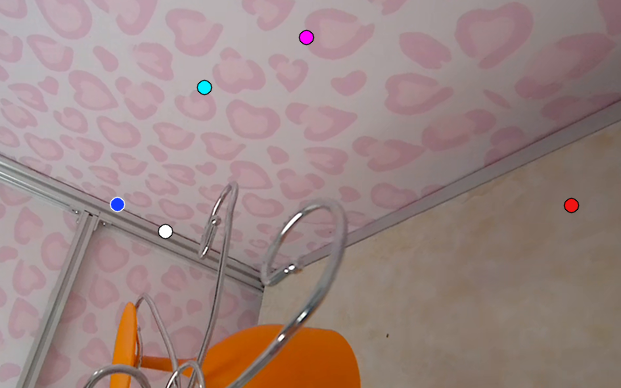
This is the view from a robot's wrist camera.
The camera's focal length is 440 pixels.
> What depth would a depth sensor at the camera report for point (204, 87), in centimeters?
around 56.3 centimeters
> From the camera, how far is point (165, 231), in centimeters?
around 88.6 centimeters
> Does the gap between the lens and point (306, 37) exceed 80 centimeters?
no
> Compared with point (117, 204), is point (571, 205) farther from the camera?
no
